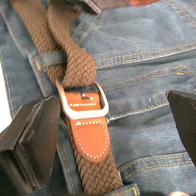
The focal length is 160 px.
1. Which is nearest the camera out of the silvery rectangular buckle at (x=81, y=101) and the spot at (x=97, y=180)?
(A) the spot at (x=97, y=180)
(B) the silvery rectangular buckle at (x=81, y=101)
(A)
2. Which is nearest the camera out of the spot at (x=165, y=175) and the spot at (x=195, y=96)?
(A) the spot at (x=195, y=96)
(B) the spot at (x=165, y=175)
(A)
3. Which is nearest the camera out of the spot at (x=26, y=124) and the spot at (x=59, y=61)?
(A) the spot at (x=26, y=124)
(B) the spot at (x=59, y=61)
(A)
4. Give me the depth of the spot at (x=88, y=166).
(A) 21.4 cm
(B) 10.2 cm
(B)
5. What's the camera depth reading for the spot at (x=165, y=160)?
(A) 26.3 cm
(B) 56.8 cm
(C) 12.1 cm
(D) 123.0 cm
(C)
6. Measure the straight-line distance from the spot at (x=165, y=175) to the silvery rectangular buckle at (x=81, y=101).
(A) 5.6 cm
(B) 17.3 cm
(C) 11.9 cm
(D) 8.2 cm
(D)
